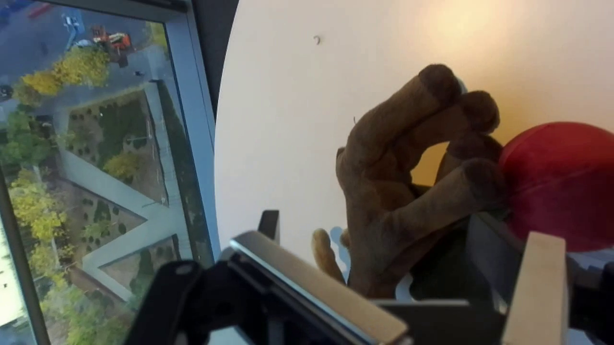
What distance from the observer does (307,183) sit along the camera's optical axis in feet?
1.156

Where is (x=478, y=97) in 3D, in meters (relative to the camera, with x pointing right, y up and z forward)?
(0.115, 0.052, 0.237)

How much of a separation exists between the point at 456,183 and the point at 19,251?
1.458 meters

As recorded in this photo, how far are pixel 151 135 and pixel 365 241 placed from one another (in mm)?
2072

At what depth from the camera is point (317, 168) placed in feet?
1.123

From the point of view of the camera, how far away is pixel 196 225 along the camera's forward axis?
2.365 metres

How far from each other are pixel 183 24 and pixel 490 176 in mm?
2130

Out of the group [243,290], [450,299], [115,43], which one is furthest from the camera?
[115,43]

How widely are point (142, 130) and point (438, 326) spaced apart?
219.5 cm

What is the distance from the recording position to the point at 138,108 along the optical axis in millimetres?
1991

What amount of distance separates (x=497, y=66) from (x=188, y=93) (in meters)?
2.092

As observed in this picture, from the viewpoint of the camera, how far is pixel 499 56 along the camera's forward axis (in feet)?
0.800

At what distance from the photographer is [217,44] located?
6.408 feet

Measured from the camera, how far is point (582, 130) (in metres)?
0.199

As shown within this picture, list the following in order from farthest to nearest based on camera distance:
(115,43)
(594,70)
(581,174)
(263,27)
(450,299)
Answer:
(115,43)
(263,27)
(450,299)
(594,70)
(581,174)

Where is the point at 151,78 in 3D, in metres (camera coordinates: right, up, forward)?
(-0.905, 0.552, 2.033)

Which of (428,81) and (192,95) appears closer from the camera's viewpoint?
(428,81)

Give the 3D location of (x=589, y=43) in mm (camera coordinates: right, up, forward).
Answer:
(174, 81, 218)

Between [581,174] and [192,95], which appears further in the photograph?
[192,95]

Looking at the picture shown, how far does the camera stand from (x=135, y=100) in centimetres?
197.2

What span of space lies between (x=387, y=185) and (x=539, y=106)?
115 mm

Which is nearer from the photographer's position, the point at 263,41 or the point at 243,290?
the point at 243,290

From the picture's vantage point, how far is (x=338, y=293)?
0.086 meters
